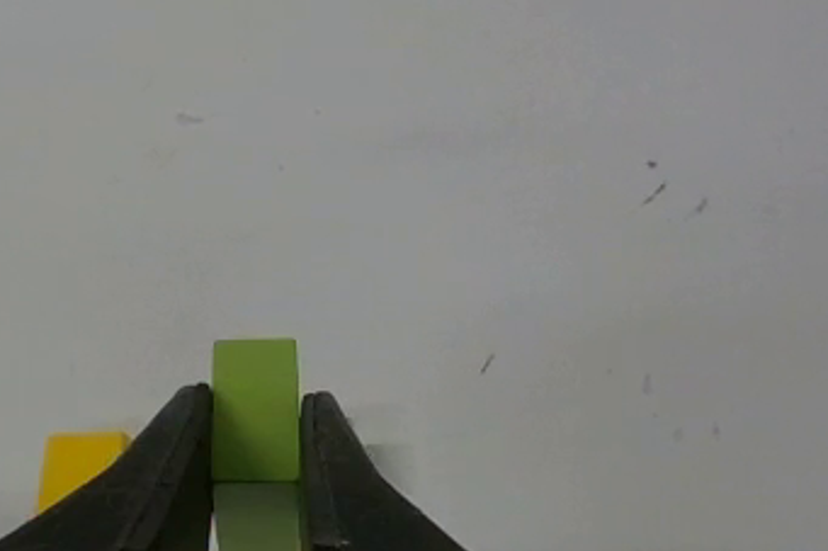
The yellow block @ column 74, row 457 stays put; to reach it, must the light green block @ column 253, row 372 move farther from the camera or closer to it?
Farther

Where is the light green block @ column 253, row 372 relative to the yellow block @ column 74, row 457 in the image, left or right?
Right

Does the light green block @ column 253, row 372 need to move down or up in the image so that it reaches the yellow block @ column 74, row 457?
Down

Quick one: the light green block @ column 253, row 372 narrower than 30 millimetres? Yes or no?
Yes

